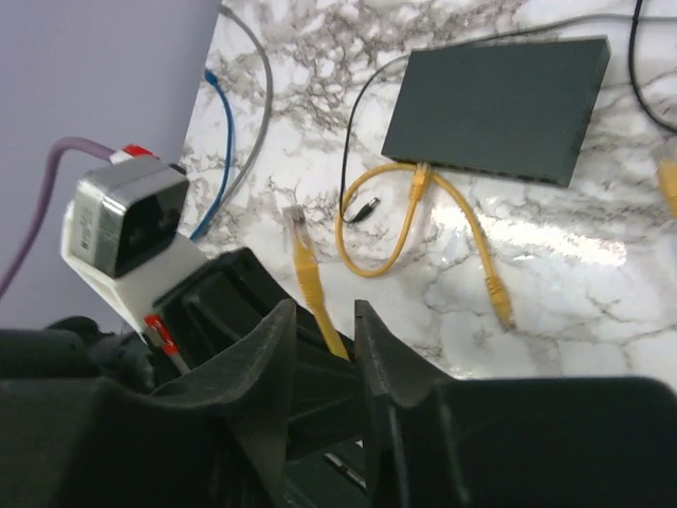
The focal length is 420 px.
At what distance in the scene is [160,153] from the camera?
2.255ft

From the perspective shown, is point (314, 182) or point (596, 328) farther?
point (314, 182)

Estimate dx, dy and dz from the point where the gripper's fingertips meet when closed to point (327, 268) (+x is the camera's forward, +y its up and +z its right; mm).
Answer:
(293, 7, -9)

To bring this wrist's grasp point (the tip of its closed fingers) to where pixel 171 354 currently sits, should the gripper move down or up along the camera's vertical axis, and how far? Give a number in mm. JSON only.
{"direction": "down", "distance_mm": 23}

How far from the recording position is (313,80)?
0.493m

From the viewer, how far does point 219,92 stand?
623 millimetres

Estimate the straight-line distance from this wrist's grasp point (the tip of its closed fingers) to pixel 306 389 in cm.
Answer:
6.0

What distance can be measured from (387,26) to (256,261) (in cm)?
33.7

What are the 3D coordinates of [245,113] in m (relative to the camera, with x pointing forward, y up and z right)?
(0.574, 0.198, -0.132)

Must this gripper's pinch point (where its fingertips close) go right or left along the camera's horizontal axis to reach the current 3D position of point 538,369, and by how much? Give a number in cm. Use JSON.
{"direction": "right", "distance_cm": 14.9}

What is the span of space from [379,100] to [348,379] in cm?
32.2

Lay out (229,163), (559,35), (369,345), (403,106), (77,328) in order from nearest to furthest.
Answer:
(369,345), (77,328), (559,35), (403,106), (229,163)

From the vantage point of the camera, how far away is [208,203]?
60.7 centimetres

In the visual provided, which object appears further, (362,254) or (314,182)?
(314,182)

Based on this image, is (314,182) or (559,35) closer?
(559,35)

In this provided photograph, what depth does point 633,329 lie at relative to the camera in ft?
0.868

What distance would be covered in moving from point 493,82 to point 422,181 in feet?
0.308

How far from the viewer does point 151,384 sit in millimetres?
206

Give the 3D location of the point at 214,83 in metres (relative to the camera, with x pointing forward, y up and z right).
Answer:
(0.634, 0.266, -0.195)

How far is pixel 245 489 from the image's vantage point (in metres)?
0.073

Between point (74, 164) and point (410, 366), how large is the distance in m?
0.681

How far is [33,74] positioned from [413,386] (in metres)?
0.688

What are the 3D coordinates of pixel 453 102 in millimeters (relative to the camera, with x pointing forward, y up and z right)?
(340, 127, 92)

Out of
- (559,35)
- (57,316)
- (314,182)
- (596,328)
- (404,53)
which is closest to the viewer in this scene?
(596,328)

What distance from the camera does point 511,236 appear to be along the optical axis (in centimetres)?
32.2

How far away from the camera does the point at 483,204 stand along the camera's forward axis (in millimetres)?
340

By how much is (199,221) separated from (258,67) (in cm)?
23.6
